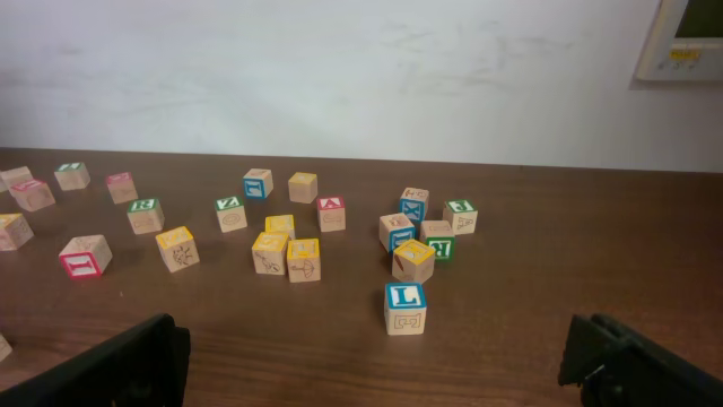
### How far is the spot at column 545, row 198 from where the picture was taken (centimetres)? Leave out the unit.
51.4

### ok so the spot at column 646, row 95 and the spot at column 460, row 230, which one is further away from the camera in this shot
spot at column 646, row 95

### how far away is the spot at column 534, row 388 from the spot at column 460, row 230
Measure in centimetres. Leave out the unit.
19.9

